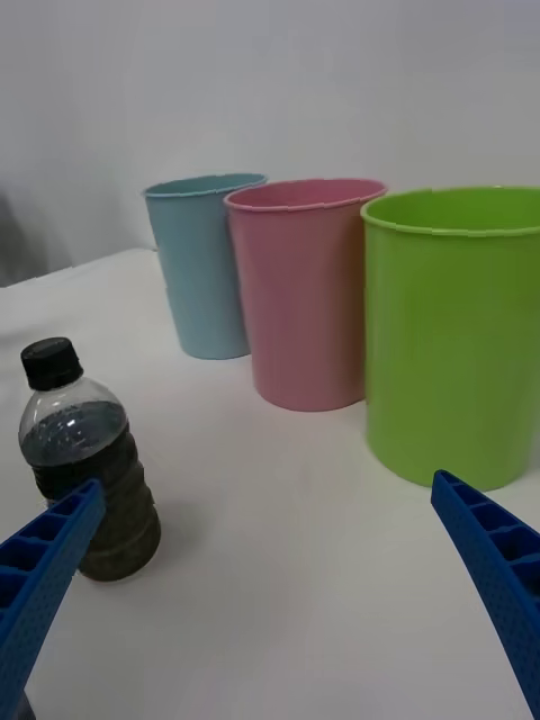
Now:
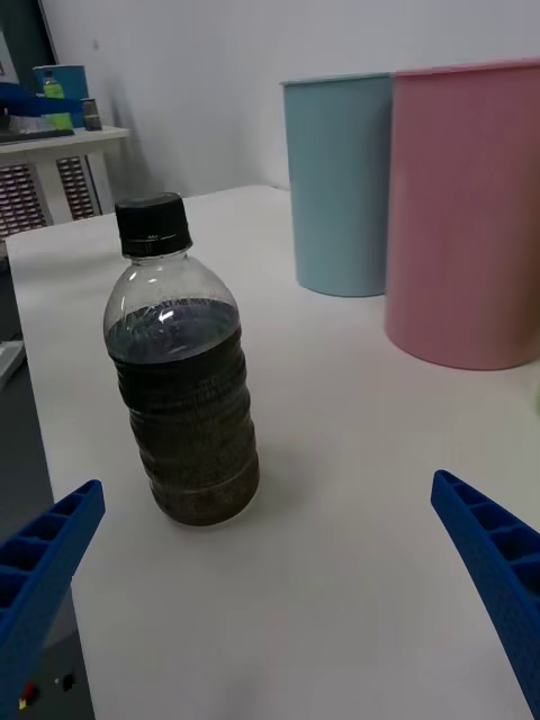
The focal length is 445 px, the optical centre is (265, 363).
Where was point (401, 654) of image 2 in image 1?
[274, 636]
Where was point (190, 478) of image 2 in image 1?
[104, 543]
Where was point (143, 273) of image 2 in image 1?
[48, 399]
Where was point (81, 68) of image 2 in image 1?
out of view
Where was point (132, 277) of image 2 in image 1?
[39, 401]
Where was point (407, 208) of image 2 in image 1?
[251, 297]
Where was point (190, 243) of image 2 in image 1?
[82, 371]
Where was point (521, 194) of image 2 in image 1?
[325, 286]
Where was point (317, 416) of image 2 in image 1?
[203, 470]
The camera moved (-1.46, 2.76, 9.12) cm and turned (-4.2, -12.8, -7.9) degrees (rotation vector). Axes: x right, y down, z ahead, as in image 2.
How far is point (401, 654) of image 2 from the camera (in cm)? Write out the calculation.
Same point in image 1: (274, 636)
Lens distortion: too large to triangulate
Estimated depth ≈ 19.7 cm
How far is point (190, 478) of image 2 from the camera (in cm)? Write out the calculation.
Same point in image 1: (104, 543)
Lens distortion: small
With the camera's turn undone = (104, 543) rotated by (4.2, 12.8, 7.9) degrees = (193, 482)
Shift in y = 482 - 478 = 4 px, too small to triangulate
Estimated depth ≈ 24.1 cm
